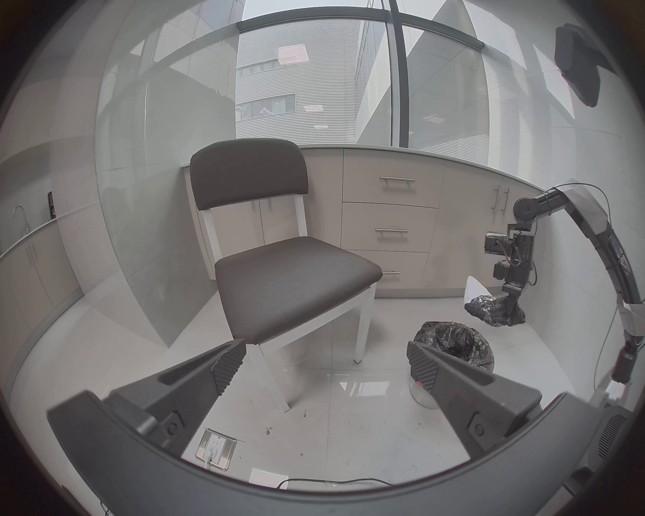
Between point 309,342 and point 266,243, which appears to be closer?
point 309,342

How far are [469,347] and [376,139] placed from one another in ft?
4.192

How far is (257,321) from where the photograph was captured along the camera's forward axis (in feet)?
0.893

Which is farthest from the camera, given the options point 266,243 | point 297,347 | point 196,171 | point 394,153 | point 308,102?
point 308,102

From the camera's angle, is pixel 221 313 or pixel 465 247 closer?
pixel 465 247

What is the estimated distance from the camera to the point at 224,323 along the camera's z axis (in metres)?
0.807

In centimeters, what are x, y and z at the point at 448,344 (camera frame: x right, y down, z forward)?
(40.1, 27.4, 44.3)

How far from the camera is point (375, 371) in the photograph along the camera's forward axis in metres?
0.599

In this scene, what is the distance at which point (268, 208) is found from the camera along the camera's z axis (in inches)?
29.71

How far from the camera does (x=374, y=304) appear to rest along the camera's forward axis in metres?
0.963

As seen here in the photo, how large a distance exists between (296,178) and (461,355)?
84.4cm

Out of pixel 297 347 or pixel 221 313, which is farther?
pixel 221 313

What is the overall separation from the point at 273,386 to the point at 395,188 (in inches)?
32.00

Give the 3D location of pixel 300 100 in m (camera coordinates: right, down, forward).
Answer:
(-0.153, -1.074, 0.924)

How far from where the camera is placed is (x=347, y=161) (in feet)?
2.103

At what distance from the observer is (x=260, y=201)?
73.6 cm

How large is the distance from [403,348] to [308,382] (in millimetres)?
435

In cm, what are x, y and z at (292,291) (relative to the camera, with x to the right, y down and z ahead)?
(-6.2, 6.6, 34.9)

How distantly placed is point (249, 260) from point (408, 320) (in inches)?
32.17

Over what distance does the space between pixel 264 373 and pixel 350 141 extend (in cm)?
131.6

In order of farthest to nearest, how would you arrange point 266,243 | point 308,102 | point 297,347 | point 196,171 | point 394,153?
point 308,102 → point 266,243 → point 297,347 → point 394,153 → point 196,171

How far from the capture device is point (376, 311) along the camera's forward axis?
35.77 inches

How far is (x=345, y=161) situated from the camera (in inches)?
25.26
